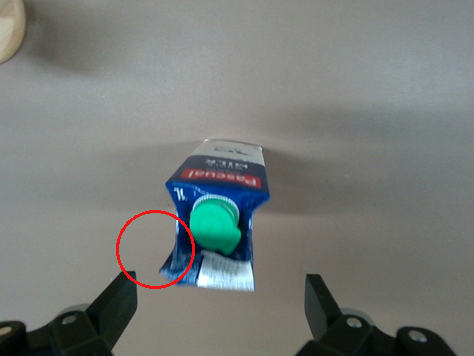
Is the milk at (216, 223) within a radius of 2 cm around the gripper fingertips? no
